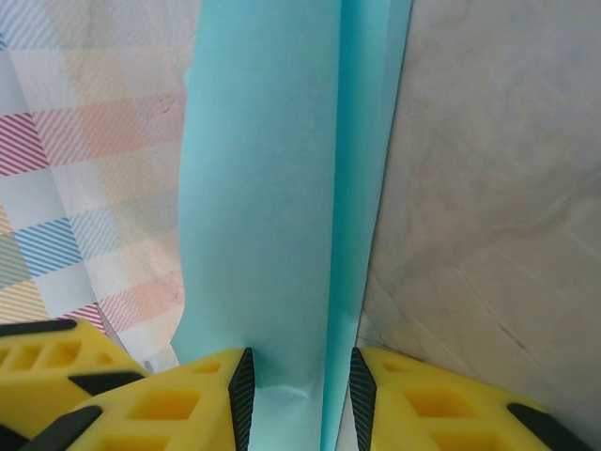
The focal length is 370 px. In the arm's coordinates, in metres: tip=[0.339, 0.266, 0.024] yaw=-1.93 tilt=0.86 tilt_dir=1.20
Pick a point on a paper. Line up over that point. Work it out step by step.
Paper: pixel (264, 188)
Going straight down, the gripper lands at: (305, 363)
Gap right in the picture ≈ -0.010 m
Gap up in the picture ≈ 0.046 m
Picture right, in the arm's axes = (cos(yaw), sin(yaw)) = (cos(-1.93), sin(-1.93)) = (-0.352, -0.936)
Picture up, in the arm's axes = (-sin(yaw), cos(yaw)) = (0.936, -0.352)
Move = gap right × picture right + gap up × picture up = -0.010 × (-0.352, -0.936) + 0.046 × (0.936, -0.352) = (0.047, -0.007) m
New position = tip + move = (0.339, 0.266) + (0.047, -0.007) = (0.386, 0.259) m
Distance to move = √(0.047² + (-0.007)²) = 0.048 m
Lined up before moving (within 0.02 m)? 0.048 ≥ 0.02, so no
